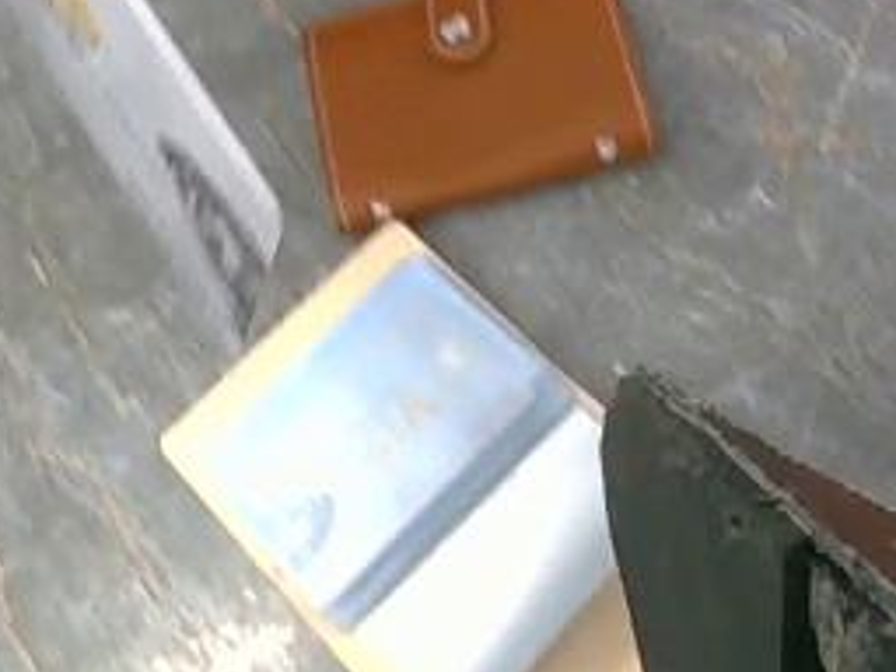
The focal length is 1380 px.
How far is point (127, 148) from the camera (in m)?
0.164
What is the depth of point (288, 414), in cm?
41.8
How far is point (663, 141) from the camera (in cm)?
43.2
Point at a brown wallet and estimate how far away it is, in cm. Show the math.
Pixel: (477, 89)
Opposite edges: (318, 125), (631, 47)
Size in the image = sqrt((631 - 318)**2 + (125 - 47)**2) = 323 px
Real size ~ 10.2 cm
Distance from the camera = focal length * real size / size in the image = 1380 * 10.2 / 323 = 43.6 cm
